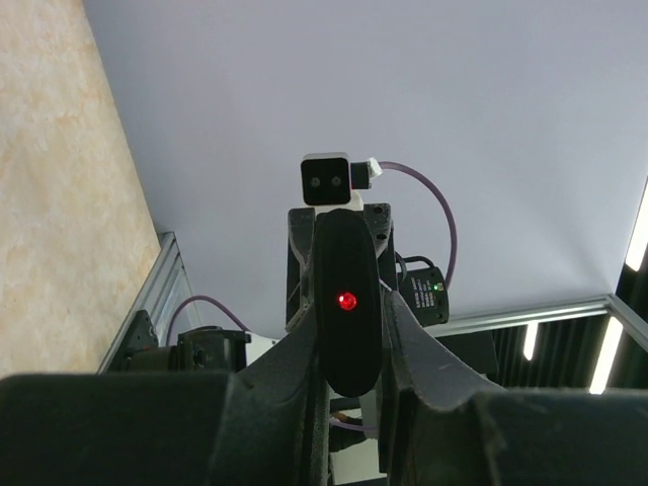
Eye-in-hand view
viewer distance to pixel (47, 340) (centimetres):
43.8
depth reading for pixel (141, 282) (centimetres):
66.9
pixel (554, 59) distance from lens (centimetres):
70.3
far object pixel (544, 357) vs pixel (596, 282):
pixel (544, 357)
